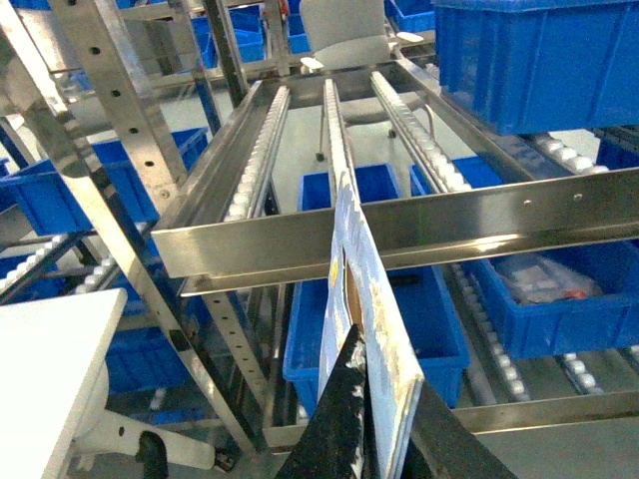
| the surface at column 167, row 199 range from camera | 60.6cm |
| the white table @ column 45, row 369 depth from viewpoint | 54.5cm |
| Euclidean distance the surface at column 398, row 429 to the white table @ column 45, row 369 | 63.7cm |
| the surface at column 52, row 332 camera distance | 60.5cm |
| camera range to the surface at column 59, row 456 | 46.5cm |
| the surface at column 432, row 460 to the surface at column 52, row 332 straight line | 70.4cm |
